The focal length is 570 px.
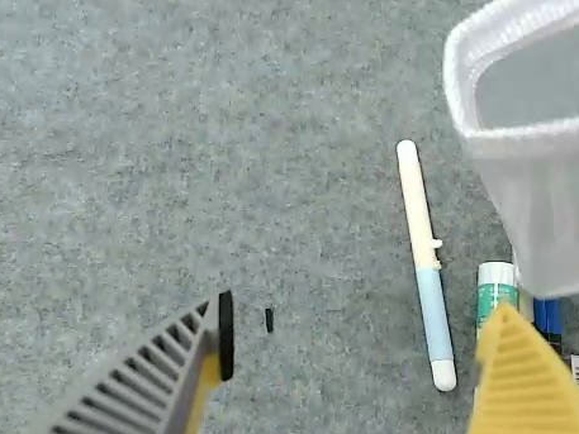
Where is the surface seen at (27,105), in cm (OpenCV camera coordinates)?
(-16.1, -6.8, 34.6)

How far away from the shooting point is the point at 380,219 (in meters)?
0.338

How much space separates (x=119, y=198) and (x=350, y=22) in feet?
0.622

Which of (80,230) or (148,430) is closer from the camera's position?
(148,430)

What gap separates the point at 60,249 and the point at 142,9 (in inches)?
6.66

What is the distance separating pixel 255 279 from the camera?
0.320 meters

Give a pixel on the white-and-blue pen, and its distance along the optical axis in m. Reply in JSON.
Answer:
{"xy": [422, 262], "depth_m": 0.323}

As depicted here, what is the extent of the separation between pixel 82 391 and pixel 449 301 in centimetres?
26.2

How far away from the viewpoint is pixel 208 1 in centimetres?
38.1

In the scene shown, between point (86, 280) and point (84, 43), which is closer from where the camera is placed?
point (86, 280)

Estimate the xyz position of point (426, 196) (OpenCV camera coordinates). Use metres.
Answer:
(0.080, -0.012, 0.345)

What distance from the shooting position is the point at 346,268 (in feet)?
1.071

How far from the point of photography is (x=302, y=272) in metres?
0.324

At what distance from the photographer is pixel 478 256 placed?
335mm

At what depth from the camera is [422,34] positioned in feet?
1.262

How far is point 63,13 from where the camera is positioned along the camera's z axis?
370mm

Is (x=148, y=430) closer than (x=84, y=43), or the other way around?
(x=148, y=430)

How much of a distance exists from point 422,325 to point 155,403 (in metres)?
0.244
